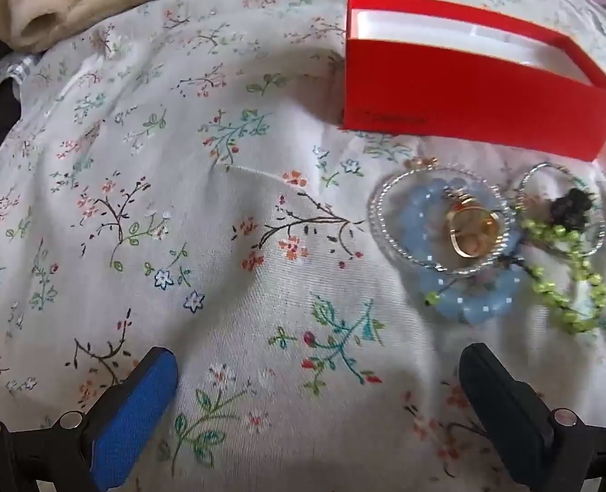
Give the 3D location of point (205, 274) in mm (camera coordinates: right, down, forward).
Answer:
(-41, 12, 135)

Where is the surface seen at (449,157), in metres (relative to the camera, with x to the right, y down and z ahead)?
(0.080, -0.049, 0.163)

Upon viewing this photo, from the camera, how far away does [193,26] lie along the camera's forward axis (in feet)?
0.973

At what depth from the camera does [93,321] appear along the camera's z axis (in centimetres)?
13.1

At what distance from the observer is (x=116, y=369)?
0.119m

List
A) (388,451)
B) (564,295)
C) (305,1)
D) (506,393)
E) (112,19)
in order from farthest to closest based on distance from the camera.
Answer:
(112,19)
(305,1)
(564,295)
(388,451)
(506,393)

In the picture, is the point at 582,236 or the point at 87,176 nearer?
the point at 582,236

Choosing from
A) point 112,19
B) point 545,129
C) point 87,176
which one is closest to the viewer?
point 545,129

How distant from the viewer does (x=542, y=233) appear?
0.428 feet

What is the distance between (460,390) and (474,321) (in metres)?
0.029

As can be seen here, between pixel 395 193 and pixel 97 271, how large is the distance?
154 millimetres

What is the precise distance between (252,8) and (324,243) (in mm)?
327

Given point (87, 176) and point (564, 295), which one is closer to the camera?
point (564, 295)

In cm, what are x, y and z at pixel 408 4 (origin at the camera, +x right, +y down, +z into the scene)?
(7.1, -16.9, 17.6)

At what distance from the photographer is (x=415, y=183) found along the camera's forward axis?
15.6cm

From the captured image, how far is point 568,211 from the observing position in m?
0.125

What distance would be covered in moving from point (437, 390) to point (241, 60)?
25.2cm

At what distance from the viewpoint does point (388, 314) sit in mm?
122

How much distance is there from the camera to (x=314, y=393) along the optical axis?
10.4 centimetres

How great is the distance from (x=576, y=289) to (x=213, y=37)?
336 mm

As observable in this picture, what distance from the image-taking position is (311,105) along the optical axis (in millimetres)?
185

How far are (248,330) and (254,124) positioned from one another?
116 mm

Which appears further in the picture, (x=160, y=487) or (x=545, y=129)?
(x=545, y=129)
